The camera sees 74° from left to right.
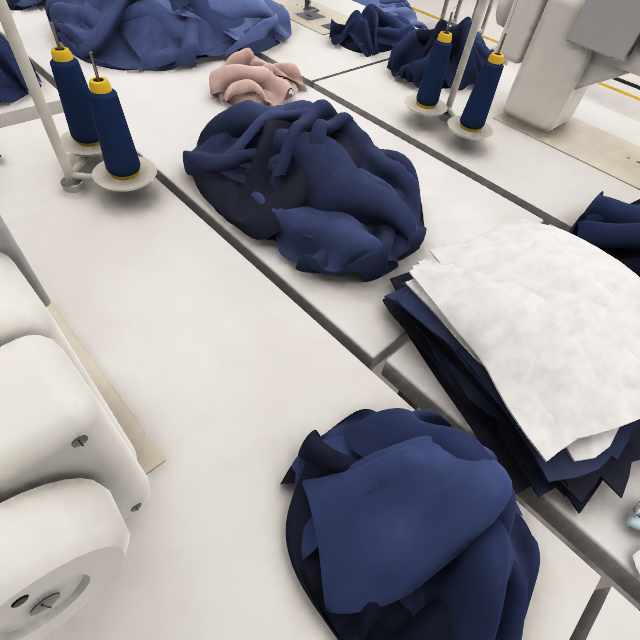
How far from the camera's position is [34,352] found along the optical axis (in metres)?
0.20

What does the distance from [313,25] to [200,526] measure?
1315 millimetres

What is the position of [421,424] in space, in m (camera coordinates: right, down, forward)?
(0.083, 0.085, 0.345)

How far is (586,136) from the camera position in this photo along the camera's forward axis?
3.034ft

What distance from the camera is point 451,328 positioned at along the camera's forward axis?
45.1 cm

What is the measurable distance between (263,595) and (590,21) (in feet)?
3.28

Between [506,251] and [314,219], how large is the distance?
0.24 m

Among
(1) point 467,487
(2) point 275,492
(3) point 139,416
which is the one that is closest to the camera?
(1) point 467,487

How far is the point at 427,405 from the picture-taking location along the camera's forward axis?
48.6cm

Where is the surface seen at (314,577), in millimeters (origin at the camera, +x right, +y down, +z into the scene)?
(-4, 211, 346)

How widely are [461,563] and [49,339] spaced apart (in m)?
0.29

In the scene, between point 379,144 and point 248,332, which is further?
point 379,144

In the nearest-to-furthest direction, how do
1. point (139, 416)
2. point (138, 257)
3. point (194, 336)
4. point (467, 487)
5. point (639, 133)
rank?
1. point (467, 487)
2. point (139, 416)
3. point (194, 336)
4. point (138, 257)
5. point (639, 133)

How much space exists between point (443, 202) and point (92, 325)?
0.56 meters

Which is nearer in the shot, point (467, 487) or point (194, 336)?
point (467, 487)

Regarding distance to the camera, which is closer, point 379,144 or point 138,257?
point 138,257

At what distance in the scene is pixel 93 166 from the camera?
2.250ft

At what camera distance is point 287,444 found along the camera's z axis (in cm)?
42.6

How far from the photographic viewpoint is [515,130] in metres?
0.92

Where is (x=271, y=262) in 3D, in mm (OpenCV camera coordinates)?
(-67, -80, 588)

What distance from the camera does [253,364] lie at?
481 millimetres

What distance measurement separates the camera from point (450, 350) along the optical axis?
46.8cm

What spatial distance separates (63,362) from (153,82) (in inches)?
35.25
